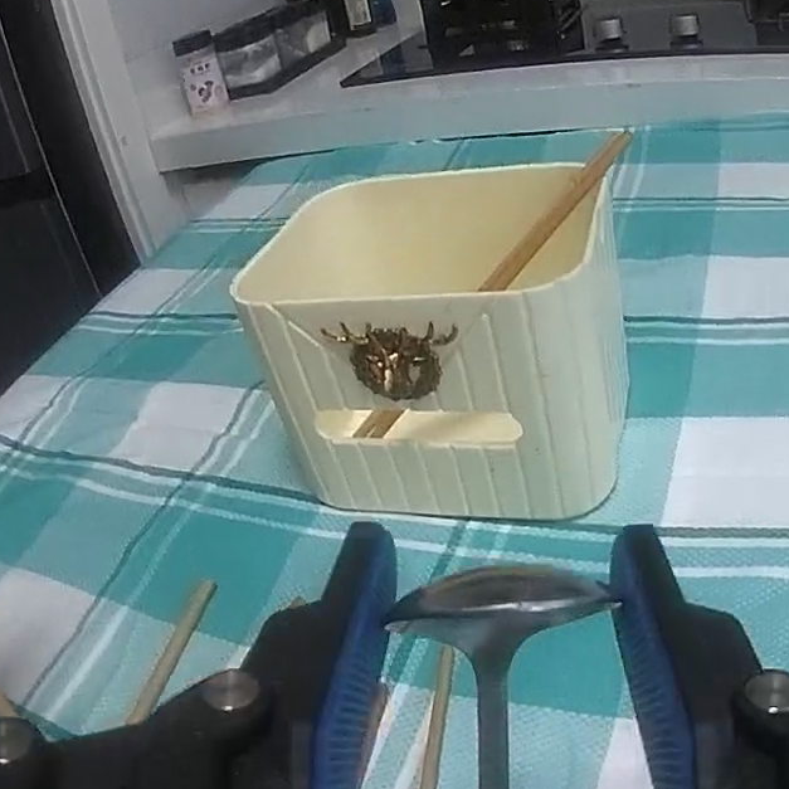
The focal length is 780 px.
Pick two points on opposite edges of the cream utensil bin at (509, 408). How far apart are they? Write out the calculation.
True size: about 17.7 cm
Edge pixels: (416, 175), (444, 515)
Size in the image = sqrt((444 - 416)^2 + (515 - 175)^2) = 341 px
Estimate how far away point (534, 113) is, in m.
0.761
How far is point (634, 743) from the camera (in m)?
0.250
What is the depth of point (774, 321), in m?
0.448
